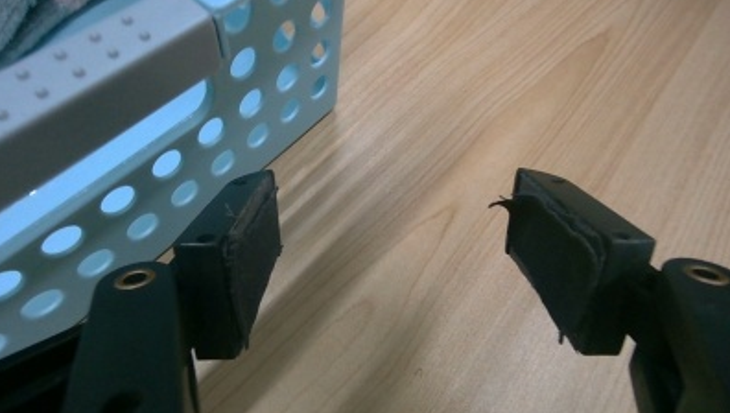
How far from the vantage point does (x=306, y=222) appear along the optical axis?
5.72 inches

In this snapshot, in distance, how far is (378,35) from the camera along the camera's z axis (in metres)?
0.196

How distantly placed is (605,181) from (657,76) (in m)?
0.079

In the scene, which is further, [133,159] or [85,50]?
[133,159]

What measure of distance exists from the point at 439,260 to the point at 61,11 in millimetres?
193

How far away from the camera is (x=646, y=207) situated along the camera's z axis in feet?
0.520

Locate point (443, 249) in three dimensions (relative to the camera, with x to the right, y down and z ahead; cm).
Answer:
(2.8, 1.6, 14.4)

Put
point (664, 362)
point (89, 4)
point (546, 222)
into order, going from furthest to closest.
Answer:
point (89, 4) → point (546, 222) → point (664, 362)

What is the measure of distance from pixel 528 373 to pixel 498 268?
0.116 ft

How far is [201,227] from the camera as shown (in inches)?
2.94

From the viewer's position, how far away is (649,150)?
0.173m

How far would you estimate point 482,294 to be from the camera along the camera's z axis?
13.7 centimetres

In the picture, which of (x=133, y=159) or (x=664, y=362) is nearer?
(x=664, y=362)

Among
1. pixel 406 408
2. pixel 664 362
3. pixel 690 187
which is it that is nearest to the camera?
pixel 664 362

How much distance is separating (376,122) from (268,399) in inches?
4.38

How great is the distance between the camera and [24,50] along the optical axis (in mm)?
169

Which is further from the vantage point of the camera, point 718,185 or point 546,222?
point 718,185

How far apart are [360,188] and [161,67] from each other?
0.091 metres

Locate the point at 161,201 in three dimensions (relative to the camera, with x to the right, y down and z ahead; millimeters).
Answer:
(-59, -1, 116)

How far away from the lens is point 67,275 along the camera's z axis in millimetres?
105

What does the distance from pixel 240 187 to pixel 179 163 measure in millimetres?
31

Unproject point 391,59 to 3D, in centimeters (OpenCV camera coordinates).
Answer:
(1.3, -6.9, 18.9)

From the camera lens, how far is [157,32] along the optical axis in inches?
2.73
